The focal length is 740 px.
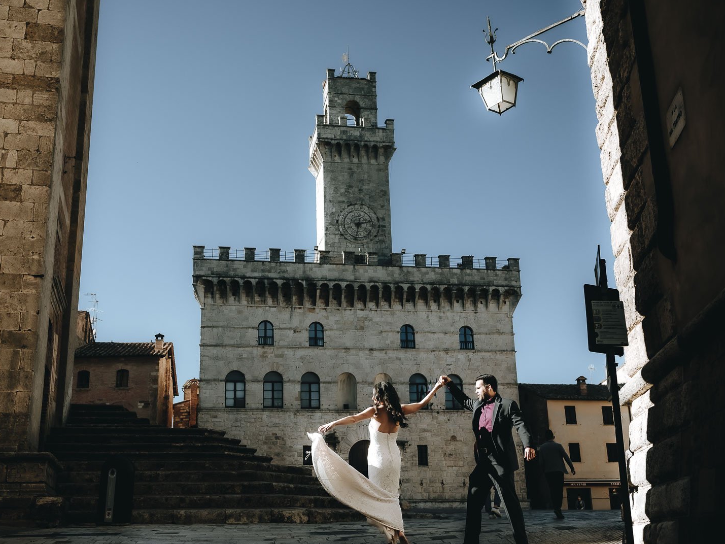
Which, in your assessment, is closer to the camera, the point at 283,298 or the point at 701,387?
the point at 701,387

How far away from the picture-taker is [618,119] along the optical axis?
7.01 metres

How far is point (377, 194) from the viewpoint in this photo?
46.2 metres

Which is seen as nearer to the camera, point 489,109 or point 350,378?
point 489,109

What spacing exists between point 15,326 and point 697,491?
9.07 meters

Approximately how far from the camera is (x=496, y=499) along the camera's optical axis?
19.3 meters

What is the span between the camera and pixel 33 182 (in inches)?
438

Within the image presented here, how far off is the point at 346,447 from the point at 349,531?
27.5 metres

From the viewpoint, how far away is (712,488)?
456cm

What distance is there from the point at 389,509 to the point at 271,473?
29.6ft

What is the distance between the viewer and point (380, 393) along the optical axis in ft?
24.4

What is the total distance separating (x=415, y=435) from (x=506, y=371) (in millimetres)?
6464

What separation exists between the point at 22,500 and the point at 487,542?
590 centimetres

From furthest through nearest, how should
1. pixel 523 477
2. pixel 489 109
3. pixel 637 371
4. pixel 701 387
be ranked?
pixel 523 477 > pixel 489 109 > pixel 637 371 > pixel 701 387

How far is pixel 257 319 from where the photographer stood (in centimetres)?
3915

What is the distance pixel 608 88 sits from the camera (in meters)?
7.37

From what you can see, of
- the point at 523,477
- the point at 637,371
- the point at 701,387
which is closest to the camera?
the point at 701,387

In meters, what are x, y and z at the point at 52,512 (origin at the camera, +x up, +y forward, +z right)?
(-3.10, 9.34, -4.00)

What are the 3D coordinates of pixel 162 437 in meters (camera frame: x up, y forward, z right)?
(-3.69, 16.31, -4.48)

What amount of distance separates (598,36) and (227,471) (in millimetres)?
10400

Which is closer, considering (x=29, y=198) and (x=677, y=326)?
(x=677, y=326)

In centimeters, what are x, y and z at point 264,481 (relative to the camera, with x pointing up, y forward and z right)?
(-409, 1436, -193)

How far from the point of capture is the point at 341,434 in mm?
37711
